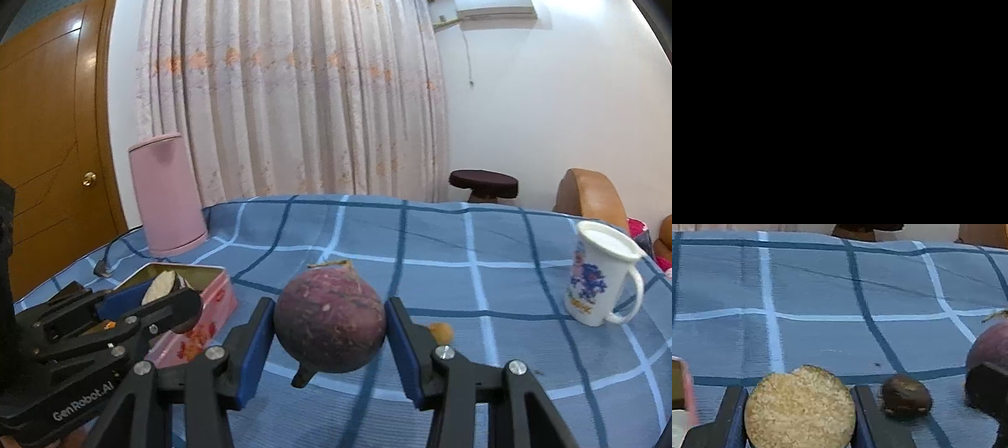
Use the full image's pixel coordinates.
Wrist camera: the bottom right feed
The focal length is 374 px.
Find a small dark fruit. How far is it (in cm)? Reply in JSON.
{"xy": [907, 396], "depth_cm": 24.3}
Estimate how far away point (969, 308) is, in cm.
41.7
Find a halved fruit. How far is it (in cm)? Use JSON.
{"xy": [800, 422], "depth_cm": 10.2}
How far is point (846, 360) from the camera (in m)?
0.317
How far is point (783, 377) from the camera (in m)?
0.112
